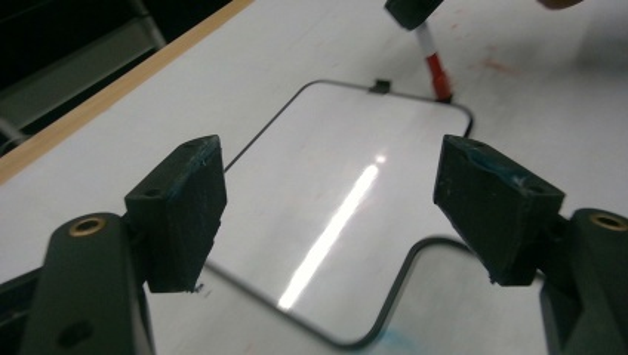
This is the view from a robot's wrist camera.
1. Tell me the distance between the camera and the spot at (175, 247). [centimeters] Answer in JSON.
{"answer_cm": 7.7}
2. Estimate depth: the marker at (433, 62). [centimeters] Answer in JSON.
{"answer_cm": 25.8}
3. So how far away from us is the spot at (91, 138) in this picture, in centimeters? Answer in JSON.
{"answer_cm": 34.0}
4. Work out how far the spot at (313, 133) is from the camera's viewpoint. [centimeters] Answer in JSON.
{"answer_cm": 27.2}
